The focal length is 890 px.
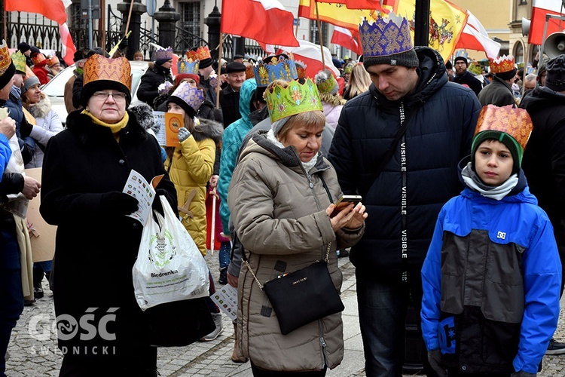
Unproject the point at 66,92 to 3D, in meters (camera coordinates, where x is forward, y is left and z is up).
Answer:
(11.90, 2.89, 1.29)

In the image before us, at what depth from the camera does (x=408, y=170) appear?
4.29 meters

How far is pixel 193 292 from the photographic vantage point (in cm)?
463

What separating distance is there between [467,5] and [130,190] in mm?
70100

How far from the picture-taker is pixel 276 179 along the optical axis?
3988 millimetres

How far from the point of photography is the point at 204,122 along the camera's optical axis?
295 inches

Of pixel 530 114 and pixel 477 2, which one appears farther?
pixel 477 2

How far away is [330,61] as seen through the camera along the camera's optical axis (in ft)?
42.6

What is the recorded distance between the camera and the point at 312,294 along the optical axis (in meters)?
3.99

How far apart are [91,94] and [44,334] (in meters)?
2.72

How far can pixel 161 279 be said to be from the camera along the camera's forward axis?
4.52 metres

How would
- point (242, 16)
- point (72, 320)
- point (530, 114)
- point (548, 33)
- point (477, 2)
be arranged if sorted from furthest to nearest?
1. point (477, 2)
2. point (548, 33)
3. point (242, 16)
4. point (530, 114)
5. point (72, 320)

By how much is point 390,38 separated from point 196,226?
341cm

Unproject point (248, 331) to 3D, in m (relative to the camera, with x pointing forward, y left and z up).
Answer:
(4.00, 0.15, -0.64)

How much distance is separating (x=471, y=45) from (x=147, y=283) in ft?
47.7

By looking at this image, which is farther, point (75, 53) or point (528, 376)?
point (75, 53)

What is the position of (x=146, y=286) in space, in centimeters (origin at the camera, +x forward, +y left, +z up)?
(450, 69, -49)

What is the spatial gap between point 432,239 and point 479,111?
738mm

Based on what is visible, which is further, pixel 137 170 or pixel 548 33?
pixel 548 33

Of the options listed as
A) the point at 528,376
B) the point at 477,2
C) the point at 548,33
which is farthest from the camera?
the point at 477,2

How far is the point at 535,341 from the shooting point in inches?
146

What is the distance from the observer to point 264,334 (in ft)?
13.0

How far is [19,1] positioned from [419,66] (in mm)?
8930
